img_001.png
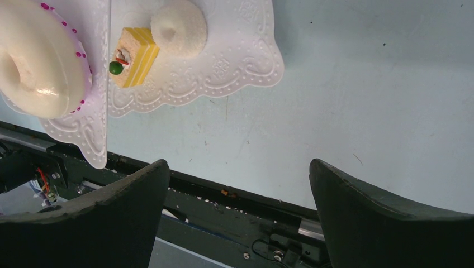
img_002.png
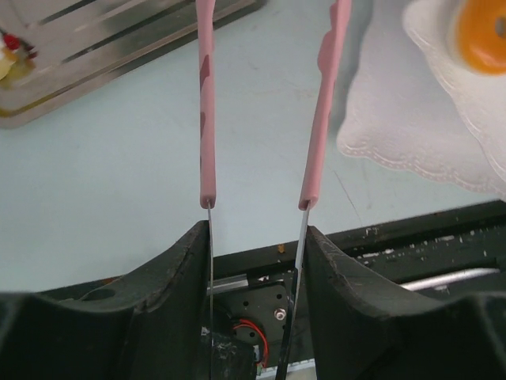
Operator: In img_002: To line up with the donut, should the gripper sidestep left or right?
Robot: right
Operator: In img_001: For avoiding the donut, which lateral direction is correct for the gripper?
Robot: right
